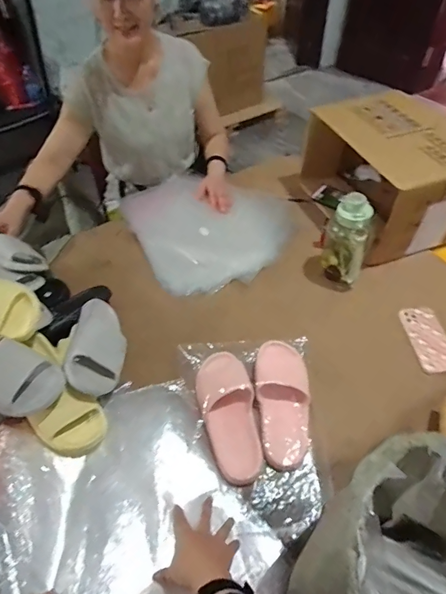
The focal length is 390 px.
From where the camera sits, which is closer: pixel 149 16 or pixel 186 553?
pixel 186 553

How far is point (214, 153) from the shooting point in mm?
1266

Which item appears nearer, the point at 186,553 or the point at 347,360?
the point at 186,553

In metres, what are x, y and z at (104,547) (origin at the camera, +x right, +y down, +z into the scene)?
(-0.179, 0.379, 0.596)

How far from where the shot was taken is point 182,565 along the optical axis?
588mm

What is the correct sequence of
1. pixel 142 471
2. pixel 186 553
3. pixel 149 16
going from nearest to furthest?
pixel 186 553 → pixel 142 471 → pixel 149 16

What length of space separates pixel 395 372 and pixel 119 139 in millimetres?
1013

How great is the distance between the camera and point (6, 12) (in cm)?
184.9

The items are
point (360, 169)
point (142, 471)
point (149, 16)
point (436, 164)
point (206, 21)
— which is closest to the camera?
point (142, 471)

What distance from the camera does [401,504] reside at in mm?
559

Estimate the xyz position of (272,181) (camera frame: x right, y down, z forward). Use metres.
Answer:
(0.162, -0.380, 1.294)

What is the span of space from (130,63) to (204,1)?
1.521 meters

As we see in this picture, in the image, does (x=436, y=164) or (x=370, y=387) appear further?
(x=370, y=387)

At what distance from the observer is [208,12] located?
2.186 metres

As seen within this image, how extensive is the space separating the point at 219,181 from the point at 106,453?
0.846 meters

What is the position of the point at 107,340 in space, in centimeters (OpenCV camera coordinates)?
(-21.2, 8.0, 72.6)

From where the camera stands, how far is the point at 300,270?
0.977m

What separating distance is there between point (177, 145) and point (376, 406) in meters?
0.967

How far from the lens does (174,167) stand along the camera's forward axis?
1301mm

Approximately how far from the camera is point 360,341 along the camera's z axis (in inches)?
41.91

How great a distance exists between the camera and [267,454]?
0.709m

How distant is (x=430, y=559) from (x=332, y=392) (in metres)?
0.505

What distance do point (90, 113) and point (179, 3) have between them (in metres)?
1.551
